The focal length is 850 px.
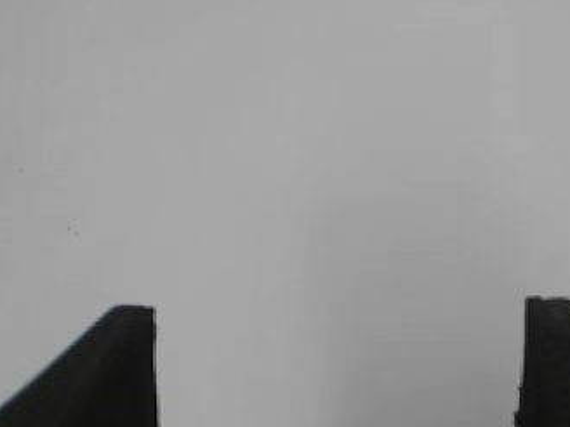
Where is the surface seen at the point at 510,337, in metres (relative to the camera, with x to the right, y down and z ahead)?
(0.097, 0.054, 0.363)

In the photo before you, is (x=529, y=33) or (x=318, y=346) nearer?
(x=318, y=346)

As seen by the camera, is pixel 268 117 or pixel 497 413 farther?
pixel 268 117

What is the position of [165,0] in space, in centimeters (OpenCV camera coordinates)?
(-7.0, -12.5, 50.5)

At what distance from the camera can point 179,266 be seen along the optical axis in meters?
0.403

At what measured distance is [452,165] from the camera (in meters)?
0.416

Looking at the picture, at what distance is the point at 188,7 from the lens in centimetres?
49.9

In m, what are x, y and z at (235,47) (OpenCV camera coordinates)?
(-0.028, -0.093, 0.477)

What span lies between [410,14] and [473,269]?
0.168 meters

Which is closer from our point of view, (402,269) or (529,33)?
(402,269)

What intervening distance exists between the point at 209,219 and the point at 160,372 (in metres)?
0.079

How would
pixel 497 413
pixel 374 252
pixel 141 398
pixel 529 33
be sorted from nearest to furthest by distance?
1. pixel 141 398
2. pixel 497 413
3. pixel 374 252
4. pixel 529 33

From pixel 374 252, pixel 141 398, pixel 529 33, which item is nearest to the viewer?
pixel 141 398

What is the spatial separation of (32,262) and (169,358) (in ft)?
0.284

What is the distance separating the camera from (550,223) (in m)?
0.392

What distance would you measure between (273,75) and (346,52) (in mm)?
43

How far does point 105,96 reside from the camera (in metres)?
0.467

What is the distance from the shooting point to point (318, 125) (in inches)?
17.33

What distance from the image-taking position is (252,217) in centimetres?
41.3

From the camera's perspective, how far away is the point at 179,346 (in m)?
0.380

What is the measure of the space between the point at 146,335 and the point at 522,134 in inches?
13.43

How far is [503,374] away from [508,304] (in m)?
0.033

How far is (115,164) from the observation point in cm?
44.1
